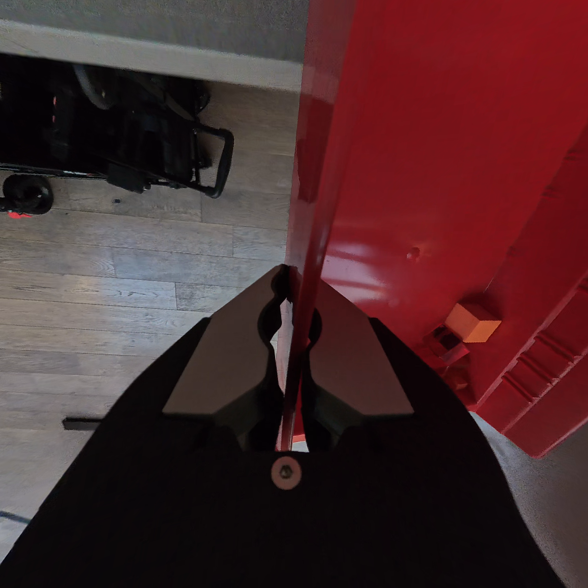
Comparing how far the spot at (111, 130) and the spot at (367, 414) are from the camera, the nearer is the spot at (367, 414).
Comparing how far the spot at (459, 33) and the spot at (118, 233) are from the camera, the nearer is the spot at (459, 33).
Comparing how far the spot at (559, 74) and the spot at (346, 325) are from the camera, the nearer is the spot at (346, 325).
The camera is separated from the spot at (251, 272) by 1388 millimetres.
